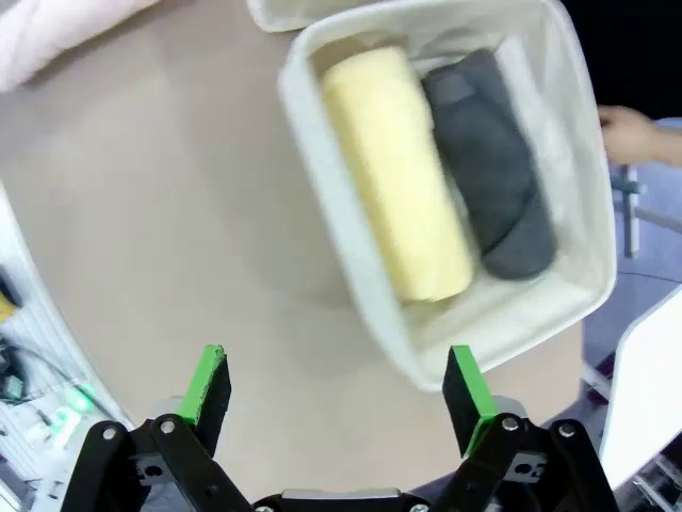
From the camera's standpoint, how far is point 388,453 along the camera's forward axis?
1.490 feet

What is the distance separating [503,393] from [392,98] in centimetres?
39.6

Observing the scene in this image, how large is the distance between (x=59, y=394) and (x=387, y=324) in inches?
22.54

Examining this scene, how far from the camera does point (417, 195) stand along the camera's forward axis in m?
0.288

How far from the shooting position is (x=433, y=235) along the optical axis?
0.299 metres

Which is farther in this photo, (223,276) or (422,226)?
(223,276)

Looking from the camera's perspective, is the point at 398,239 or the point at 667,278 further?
the point at 667,278

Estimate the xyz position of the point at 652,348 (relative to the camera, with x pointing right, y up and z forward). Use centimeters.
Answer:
(58.6, -15.9, 53.5)

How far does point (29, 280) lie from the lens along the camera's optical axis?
1.459 ft

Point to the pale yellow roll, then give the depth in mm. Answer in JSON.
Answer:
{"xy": [396, 176], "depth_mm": 284}

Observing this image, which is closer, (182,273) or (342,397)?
(182,273)

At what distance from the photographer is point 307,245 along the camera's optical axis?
35.2cm

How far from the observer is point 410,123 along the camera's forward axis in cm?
27.2

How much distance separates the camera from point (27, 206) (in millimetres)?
286

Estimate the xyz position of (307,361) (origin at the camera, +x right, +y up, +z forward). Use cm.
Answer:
(-3.7, -10.2, 39.0)

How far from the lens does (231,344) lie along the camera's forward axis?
0.369 m

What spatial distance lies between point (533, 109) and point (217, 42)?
0.298 meters

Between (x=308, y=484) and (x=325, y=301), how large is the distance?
0.270 meters
